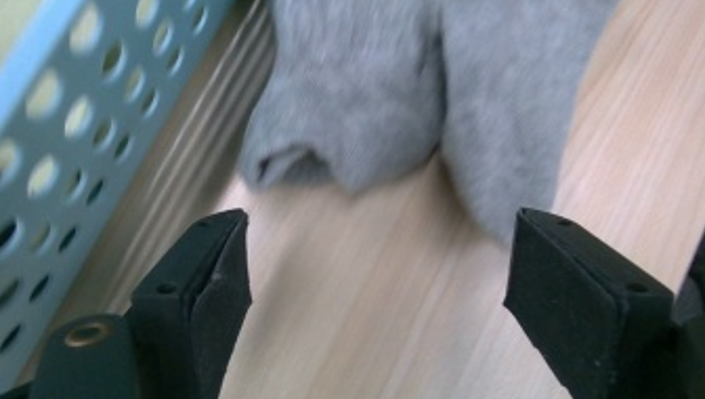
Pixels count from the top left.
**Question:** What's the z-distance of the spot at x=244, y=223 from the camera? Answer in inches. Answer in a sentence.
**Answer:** The camera is 3.9 inches from the spot at x=244, y=223.

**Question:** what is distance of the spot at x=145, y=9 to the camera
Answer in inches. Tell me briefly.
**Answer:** Depth: 4.1 inches.

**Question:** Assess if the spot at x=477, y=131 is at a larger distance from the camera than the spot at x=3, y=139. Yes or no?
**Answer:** yes

